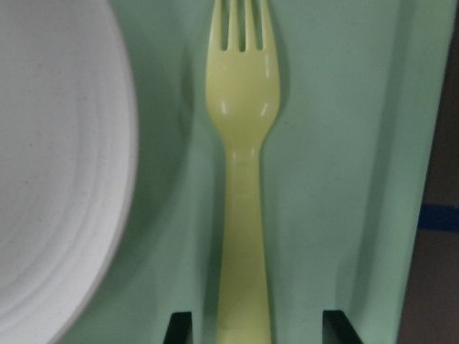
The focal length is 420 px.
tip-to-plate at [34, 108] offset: 8.1 centimetres to the left, 8.5 centimetres up, 0.1 centimetres forward
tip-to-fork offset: 0.6 centimetres to the left, 9.5 centimetres up, 0.2 centimetres forward
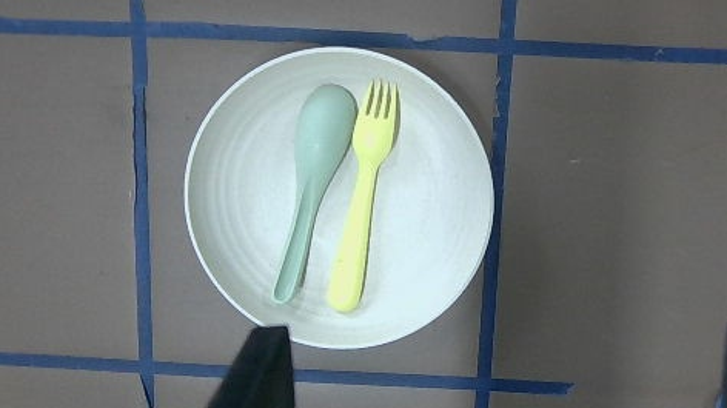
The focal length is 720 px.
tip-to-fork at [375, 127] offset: 7.0 centimetres to the left, 0.3 centimetres up, 30.9 centimetres forward
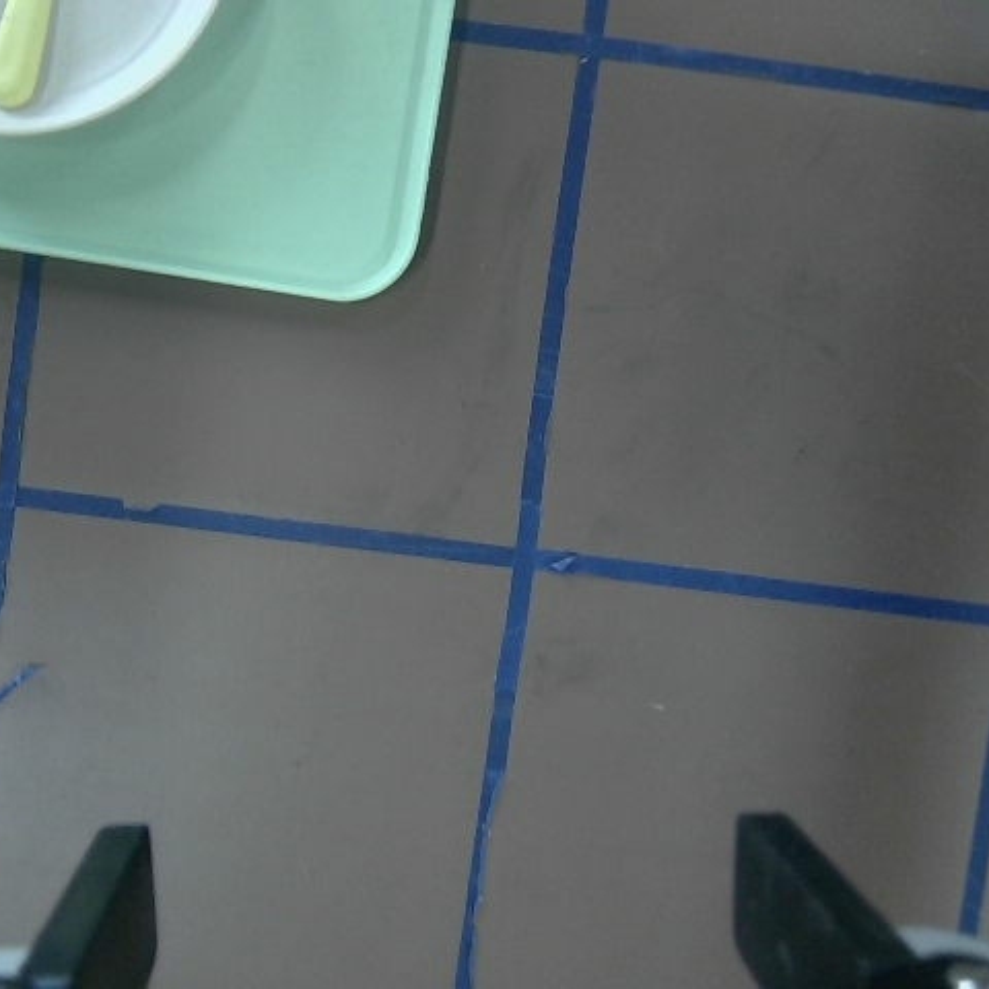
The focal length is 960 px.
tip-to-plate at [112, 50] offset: 13.1 centimetres to the left, 23.2 centimetres up, 29.9 centimetres forward
